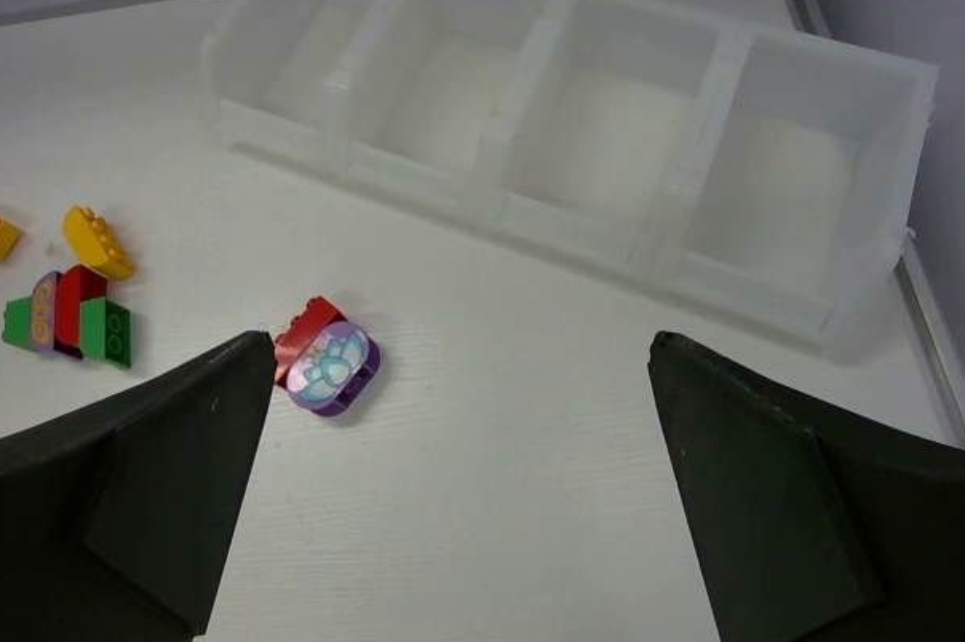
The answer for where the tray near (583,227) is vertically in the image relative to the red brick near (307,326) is up.
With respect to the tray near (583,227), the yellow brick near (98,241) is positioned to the left in the frame.
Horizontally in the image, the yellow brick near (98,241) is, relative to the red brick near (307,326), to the left.
